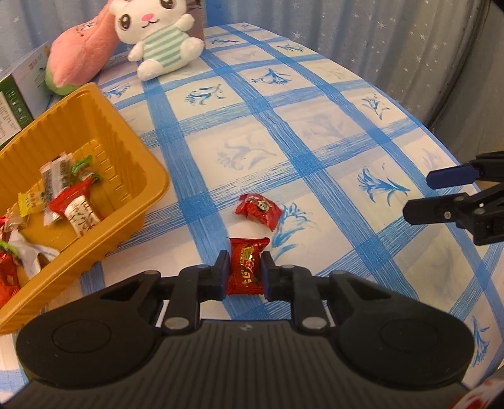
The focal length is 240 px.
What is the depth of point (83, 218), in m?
0.160
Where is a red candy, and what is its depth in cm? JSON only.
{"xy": [246, 267], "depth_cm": 14.5}
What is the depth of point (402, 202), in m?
0.207
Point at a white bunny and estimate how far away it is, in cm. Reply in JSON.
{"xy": [161, 38], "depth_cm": 28.5}
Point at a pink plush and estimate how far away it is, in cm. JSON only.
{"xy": [82, 53], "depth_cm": 28.2}
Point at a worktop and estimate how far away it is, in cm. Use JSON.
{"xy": [315, 126], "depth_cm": 26.5}
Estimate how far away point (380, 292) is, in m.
0.071
